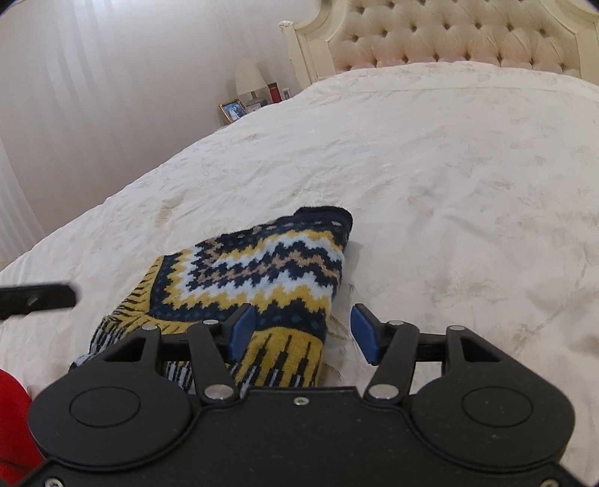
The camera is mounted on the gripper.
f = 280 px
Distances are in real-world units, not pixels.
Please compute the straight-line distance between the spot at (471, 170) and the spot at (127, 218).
It's about 698 millimeters.
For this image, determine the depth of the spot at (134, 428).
The depth is 39 millimeters.
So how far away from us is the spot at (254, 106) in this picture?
Maybe 1532 millimeters.
